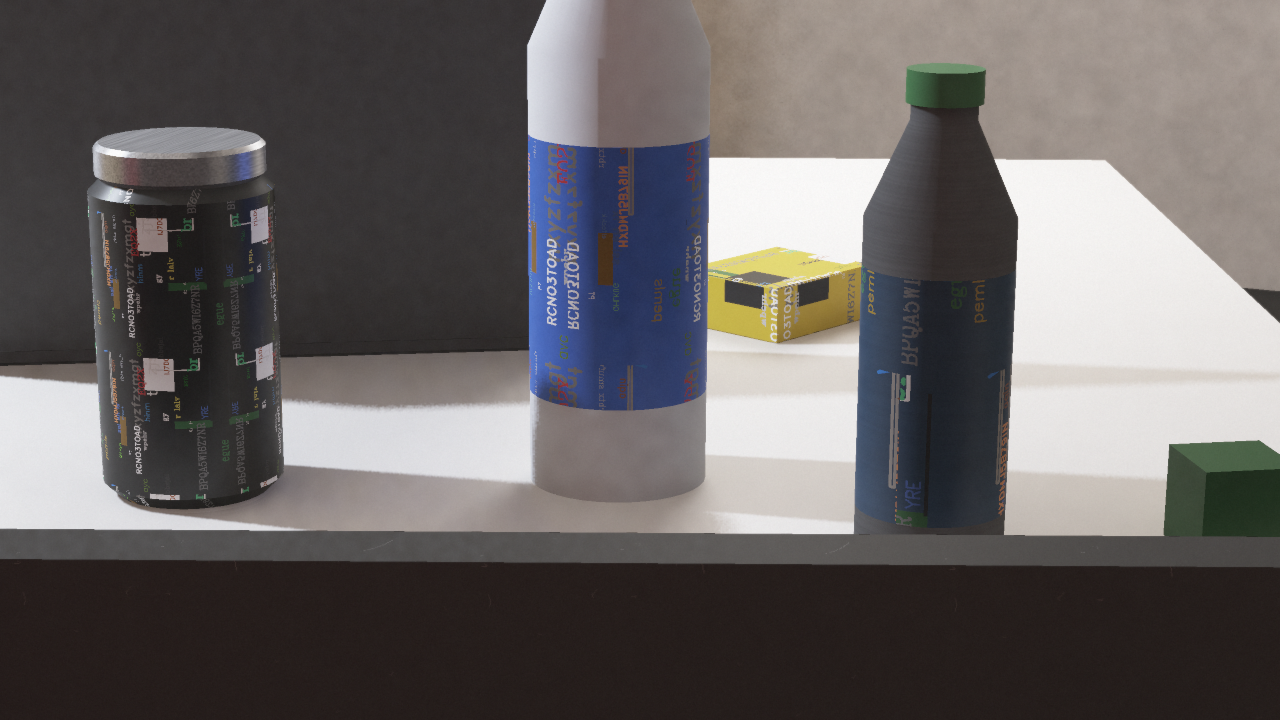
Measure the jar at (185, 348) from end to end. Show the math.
Physical span ≈ 15.8 cm
Edge pixels: (178, 127), (191, 508)
Span in the image = √((191 − 178)² + (508 − 127)²) = 381 px
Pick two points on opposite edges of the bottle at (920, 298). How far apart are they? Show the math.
Physical span ≈ 5.9 cm
Edge pixels: (860, 296), (1014, 302)
Span in the image = √((1014 − 860)² + (302 − 296)²) = 154 px
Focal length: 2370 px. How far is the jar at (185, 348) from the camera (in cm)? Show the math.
Distance from the camera = focal length × physical span / span in the image = 2370 × 15.8 / 381 = 98.3 cm
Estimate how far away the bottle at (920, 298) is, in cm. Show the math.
Distance from the camera = focal length × physical span / span in the image = 2370 × 5.9 / 154 = 90.8 cm
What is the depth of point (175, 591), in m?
0.508
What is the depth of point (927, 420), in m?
0.905
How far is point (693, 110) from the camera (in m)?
0.966
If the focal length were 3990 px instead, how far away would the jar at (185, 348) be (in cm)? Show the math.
Distance from the camera = focal length × physical span / span in the image = 3990 × 15.8 / 381 = 165.5 cm
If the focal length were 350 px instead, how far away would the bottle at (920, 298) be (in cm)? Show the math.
Distance from the camera = focal length × physical span / span in the image = 350 × 5.9 / 154 = 13.4 cm
